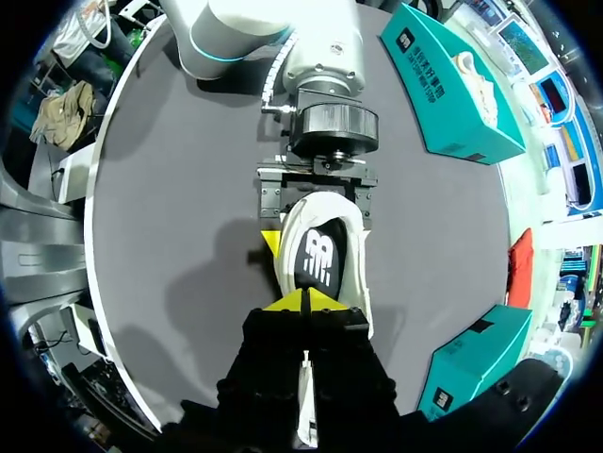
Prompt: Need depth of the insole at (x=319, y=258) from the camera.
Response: 0.211 m

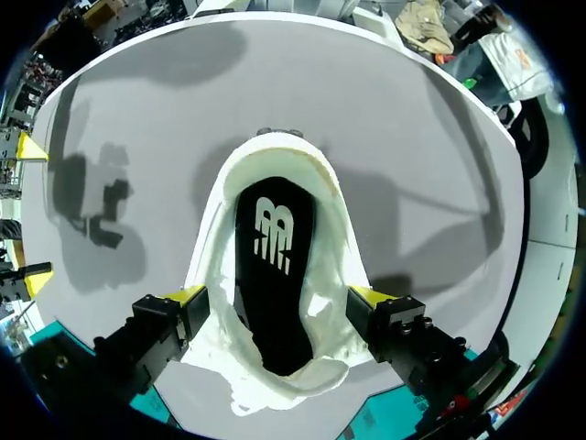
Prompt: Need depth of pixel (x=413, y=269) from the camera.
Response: 0.208 m

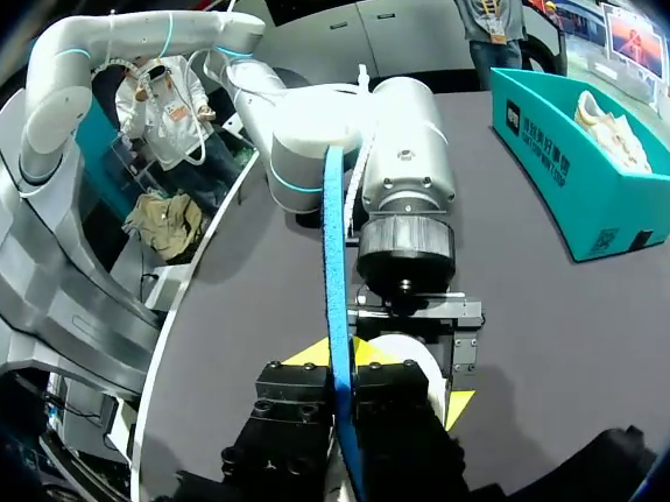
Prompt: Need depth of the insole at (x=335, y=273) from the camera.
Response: 0.090 m

